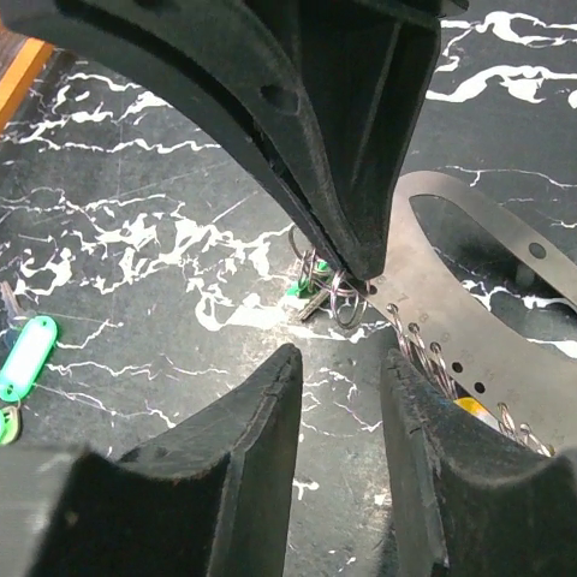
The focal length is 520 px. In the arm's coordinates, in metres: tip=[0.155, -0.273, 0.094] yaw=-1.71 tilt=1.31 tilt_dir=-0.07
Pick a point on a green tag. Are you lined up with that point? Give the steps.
Green tag: at (36, 339)
Where the gripper would land if lowered vertically: (391, 412)
Error right in the image ≈ -0.197 m
Error up in the image ≈ 0.048 m
Image right, in the arm's axes = (cos(yaw), sin(yaw)) = (cos(-1.71), sin(-1.71)) = (-0.139, -0.990)
Image up, in the arm's axes = (-sin(yaw), cos(yaw)) = (0.990, -0.139)
Move = error right × image right + error up × image up = -0.197 × (-0.139, -0.990) + 0.048 × (0.990, -0.139) = (0.075, 0.188) m
Target = tip + move = (0.155, -0.273) + (0.075, 0.188) = (0.230, -0.085) m
Distance to move = √(0.075² + 0.188²) = 0.202 m
Lined up (within 0.02 m)? 0.202 ≥ 0.02, so no
